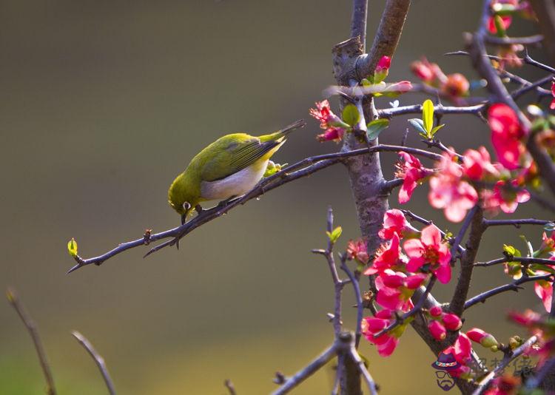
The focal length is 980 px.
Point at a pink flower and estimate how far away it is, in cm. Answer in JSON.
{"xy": [451, 190], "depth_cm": 54.8}
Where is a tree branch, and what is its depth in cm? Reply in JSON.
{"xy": [257, 191], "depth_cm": 69.9}
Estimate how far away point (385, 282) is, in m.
0.603
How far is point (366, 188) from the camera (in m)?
0.698
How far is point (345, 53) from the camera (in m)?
0.705
